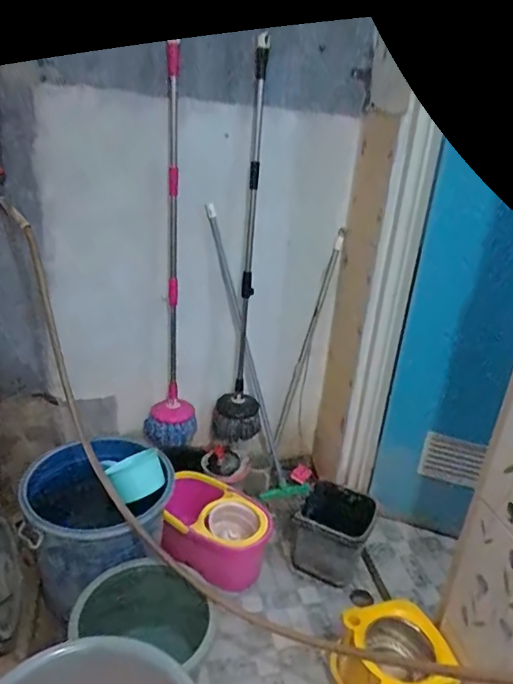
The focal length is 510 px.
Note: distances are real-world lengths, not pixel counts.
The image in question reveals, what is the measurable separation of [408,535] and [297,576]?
457 millimetres

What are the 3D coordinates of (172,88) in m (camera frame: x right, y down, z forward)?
(-0.263, -0.794, 1.609)

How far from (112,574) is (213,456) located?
0.72 m

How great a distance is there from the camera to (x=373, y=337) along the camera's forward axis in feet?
5.92

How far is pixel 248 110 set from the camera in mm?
1678

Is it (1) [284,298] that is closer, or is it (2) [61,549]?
(2) [61,549]

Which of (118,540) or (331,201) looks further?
(331,201)

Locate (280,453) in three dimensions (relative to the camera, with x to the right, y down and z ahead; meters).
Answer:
(0.107, 0.505, 2.315)

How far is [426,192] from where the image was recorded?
1.54 m

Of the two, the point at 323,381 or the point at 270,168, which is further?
the point at 323,381

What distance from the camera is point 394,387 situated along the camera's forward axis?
1861mm

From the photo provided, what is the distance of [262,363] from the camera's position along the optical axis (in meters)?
2.08

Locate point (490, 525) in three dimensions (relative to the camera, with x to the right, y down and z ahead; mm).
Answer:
(521, 410, 1144)

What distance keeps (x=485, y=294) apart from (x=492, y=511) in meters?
0.78

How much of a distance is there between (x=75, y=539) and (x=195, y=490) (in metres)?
0.54

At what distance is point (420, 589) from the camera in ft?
5.67

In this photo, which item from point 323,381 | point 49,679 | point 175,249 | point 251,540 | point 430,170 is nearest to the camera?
point 49,679

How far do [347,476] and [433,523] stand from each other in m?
0.35

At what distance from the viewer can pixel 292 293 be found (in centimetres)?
198.8

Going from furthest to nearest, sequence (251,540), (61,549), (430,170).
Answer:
(251,540) > (430,170) > (61,549)

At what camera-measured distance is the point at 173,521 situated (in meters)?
1.61

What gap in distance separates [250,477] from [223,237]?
0.95m

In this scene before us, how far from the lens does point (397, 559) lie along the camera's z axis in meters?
1.82
